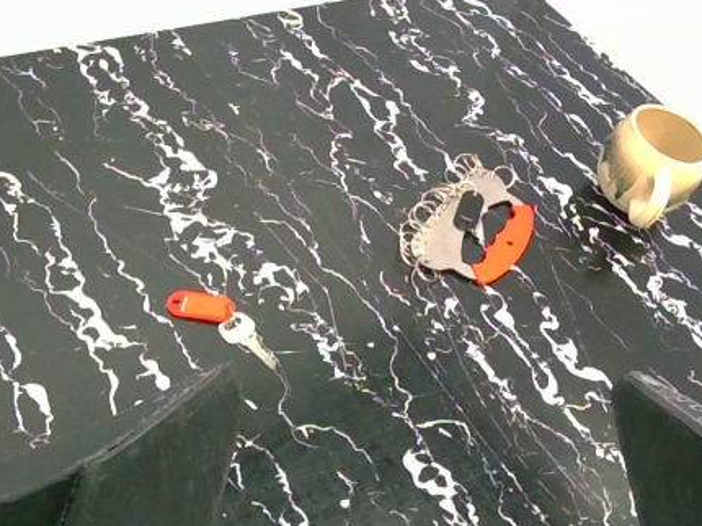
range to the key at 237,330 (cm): 47.3
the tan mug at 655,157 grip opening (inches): 4.5
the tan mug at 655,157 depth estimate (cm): 59.4
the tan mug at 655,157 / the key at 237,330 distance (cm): 40.4
